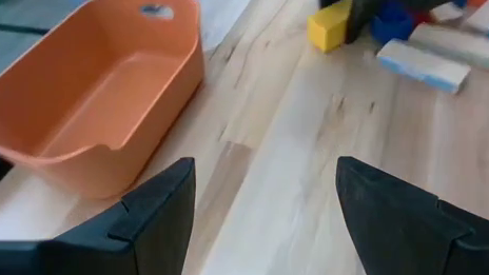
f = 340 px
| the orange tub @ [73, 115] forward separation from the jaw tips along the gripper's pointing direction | 24.2 centimeters |
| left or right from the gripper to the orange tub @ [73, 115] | left |
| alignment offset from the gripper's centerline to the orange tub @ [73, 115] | 18.2 centimeters left / 6.9 centimeters down |
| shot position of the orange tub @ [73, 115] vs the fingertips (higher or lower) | higher |
